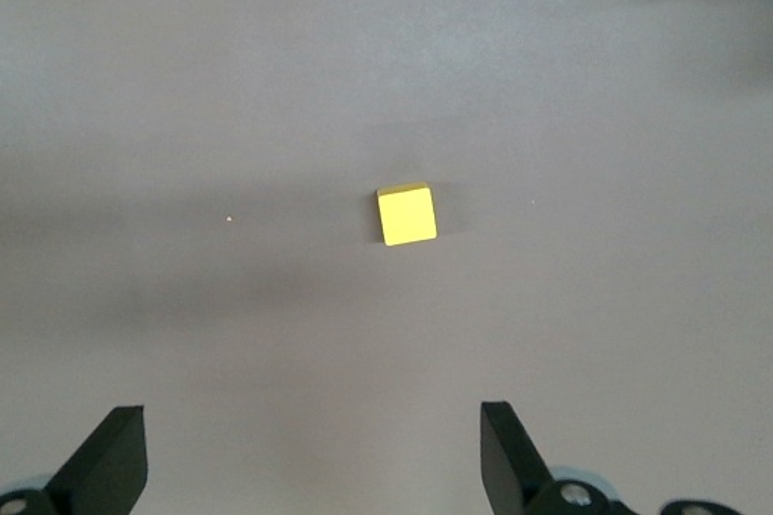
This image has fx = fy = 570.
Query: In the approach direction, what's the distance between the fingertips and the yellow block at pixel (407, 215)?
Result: Still 38.2 cm.
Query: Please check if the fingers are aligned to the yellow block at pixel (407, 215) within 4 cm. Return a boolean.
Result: false
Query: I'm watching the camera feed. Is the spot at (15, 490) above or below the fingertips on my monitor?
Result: In the photo, the spot at (15, 490) is below the fingertips.
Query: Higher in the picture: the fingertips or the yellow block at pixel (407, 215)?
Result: In the picture, the yellow block at pixel (407, 215) appears higher than the fingertips.
